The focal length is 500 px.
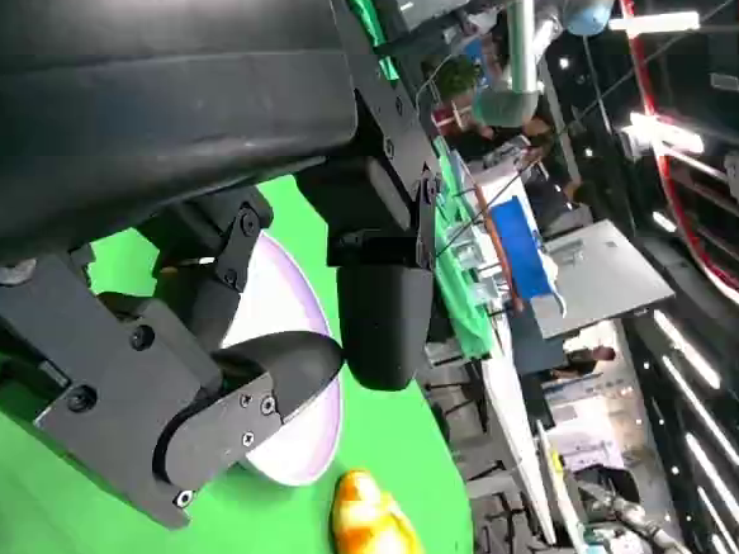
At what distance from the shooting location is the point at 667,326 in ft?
14.478

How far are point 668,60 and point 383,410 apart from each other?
16.329 feet

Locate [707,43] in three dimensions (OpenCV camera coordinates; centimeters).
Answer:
(259.2, -179.6, 380.3)

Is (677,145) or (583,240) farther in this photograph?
(677,145)

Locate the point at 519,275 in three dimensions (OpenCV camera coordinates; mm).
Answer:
(350, -3, 1174)

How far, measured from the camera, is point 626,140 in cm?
496.3

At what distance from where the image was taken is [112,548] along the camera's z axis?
8.58 inches

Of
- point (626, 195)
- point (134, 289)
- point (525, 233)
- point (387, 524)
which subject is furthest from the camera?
point (626, 195)

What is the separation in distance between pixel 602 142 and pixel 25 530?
5.644 m

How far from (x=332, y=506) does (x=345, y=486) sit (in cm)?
1.9

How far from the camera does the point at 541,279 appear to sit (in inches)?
45.87

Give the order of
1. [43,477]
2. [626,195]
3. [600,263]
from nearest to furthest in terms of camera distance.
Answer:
[43,477]
[600,263]
[626,195]

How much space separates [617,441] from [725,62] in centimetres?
326.7

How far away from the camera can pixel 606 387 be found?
14.859ft

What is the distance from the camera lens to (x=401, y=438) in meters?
0.622

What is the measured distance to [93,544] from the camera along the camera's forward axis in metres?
0.211

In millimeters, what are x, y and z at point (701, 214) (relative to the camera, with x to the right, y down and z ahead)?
(3023, -569, 4521)

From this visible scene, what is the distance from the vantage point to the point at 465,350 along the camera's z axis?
1062 millimetres

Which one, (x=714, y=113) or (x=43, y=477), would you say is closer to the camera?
(x=43, y=477)

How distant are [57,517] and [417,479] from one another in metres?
0.488

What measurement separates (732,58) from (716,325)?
1990 mm

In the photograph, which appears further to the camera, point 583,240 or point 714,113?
point 714,113

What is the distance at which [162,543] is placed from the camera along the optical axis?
0.243 meters
